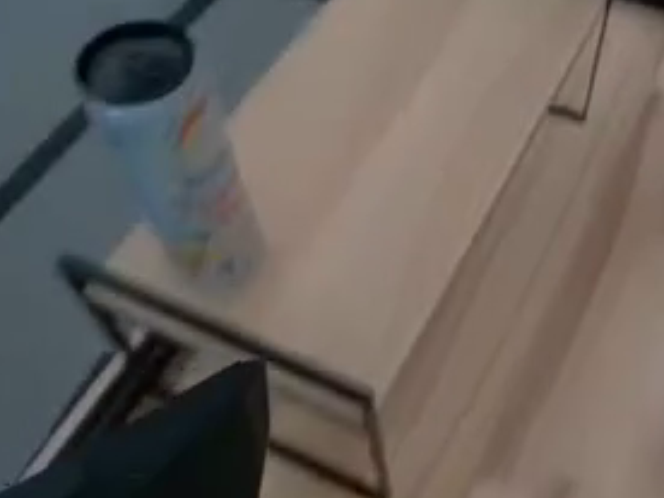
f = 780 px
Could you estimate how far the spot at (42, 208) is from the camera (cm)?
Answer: 184.0
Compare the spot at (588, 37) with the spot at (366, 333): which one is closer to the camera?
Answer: spot at (366, 333)
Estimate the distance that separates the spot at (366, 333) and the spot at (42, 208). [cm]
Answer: 154.3
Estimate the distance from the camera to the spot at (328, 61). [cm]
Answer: 58.4
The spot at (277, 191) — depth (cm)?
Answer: 51.8
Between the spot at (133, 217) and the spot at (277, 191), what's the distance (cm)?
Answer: 133.1
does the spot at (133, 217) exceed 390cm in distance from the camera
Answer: No.
